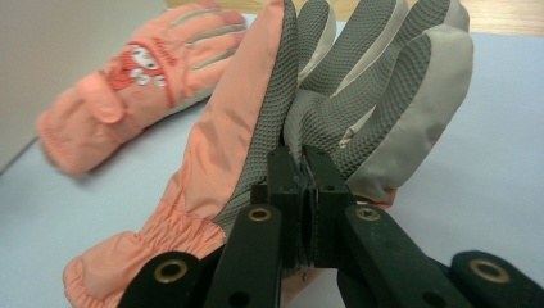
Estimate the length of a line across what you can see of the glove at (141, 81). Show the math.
True size ≈ 21.2 cm
Edges: (42, 144), (243, 18)
Apparent size = √((243 - 42)² + (144 - 18)²) = 237 px
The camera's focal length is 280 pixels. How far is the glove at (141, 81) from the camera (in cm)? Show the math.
Depth = focal length · true size / apparent size = 280 · 21.2 / 237 = 25.0 cm
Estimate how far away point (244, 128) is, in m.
0.113
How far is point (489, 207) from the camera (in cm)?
15.1
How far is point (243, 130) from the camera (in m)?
0.113
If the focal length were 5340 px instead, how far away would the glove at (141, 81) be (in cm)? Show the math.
Depth = focal length · true size / apparent size = 5340 · 21.2 / 237 = 477.7 cm
